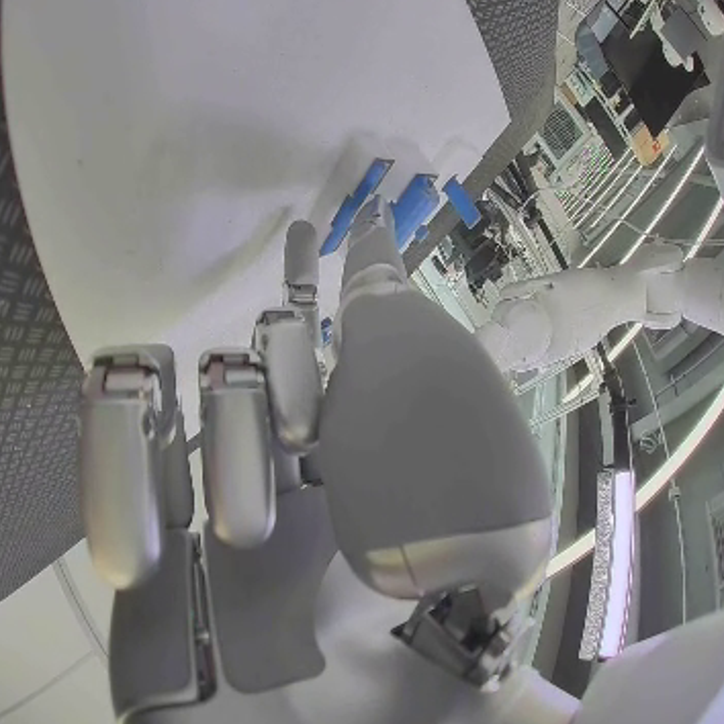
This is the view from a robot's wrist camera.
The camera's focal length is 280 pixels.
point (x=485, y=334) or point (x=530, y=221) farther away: point (x=530, y=221)
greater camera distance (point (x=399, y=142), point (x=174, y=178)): point (x=399, y=142)
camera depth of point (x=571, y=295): 34.3 cm
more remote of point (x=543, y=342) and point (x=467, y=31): point (x=543, y=342)
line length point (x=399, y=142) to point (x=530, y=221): 75.7 cm
